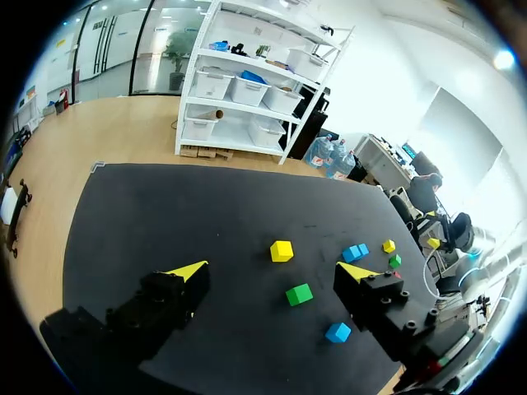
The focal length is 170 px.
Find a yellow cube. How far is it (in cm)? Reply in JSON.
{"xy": [281, 248], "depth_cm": 30.0}
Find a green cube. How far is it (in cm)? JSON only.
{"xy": [300, 294], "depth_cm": 25.4}
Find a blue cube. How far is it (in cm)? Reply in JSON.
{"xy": [338, 333], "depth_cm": 22.1}
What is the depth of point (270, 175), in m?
0.479
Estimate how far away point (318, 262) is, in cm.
34.8
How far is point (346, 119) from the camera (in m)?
2.216
